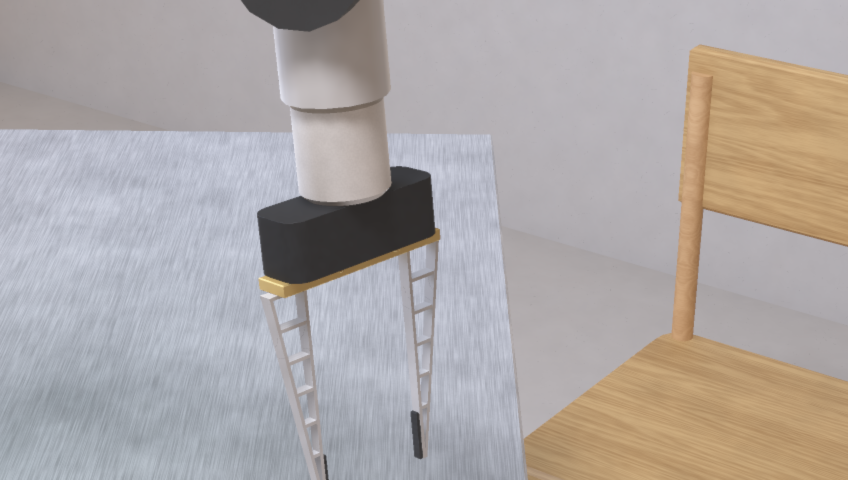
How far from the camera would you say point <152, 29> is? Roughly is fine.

4.21 m

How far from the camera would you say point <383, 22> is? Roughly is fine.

0.78 m

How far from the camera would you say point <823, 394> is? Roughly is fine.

2.16 m

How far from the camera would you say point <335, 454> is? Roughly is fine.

1.08 m

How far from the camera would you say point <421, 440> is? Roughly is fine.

0.87 m

